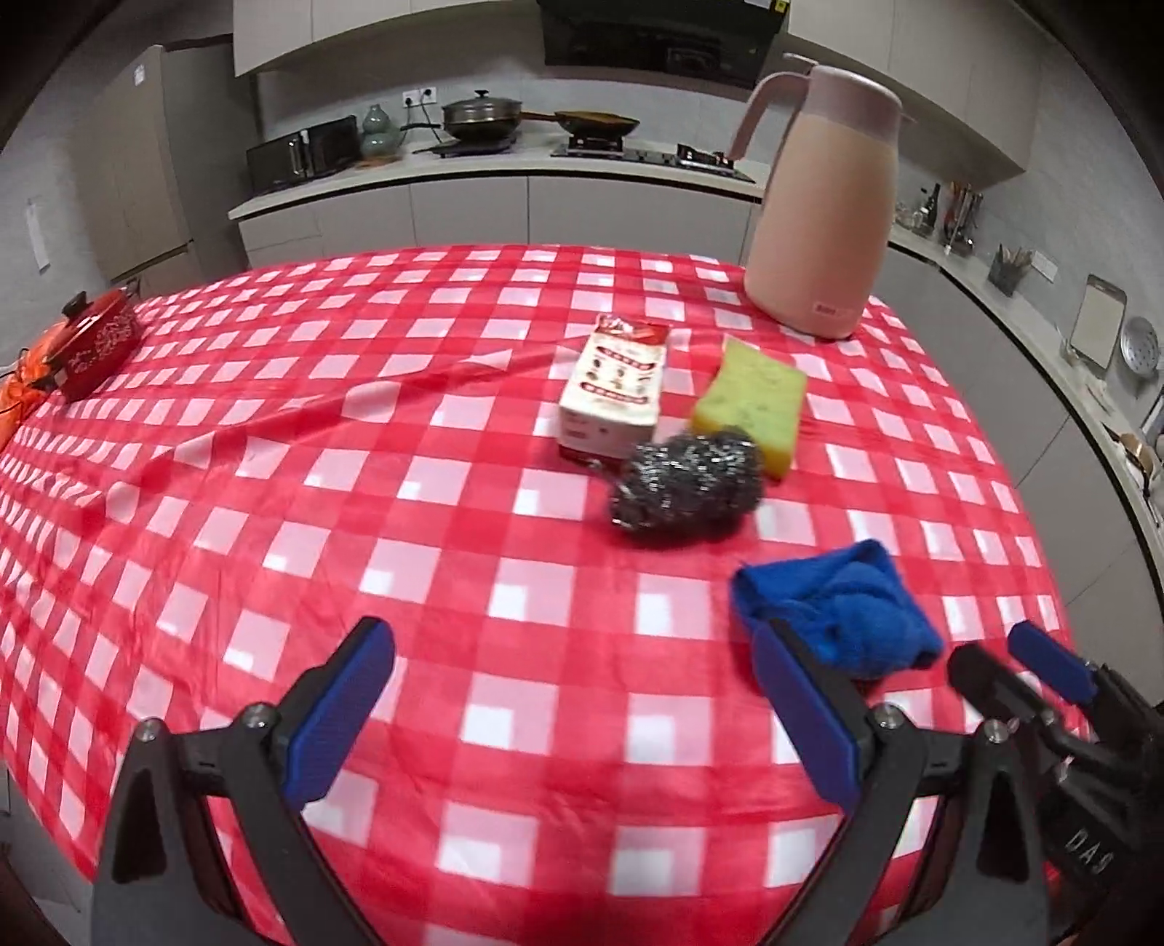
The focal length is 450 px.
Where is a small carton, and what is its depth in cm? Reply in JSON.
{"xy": [615, 394], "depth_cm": 23.0}
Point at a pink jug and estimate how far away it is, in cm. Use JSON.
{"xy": [823, 204], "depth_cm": 26.0}
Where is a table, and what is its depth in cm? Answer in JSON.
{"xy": [292, 452], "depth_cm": 23.9}
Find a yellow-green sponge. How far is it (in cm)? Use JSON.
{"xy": [750, 401], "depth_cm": 24.7}
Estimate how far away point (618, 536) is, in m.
0.210
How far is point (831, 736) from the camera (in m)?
0.066
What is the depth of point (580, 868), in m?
0.118
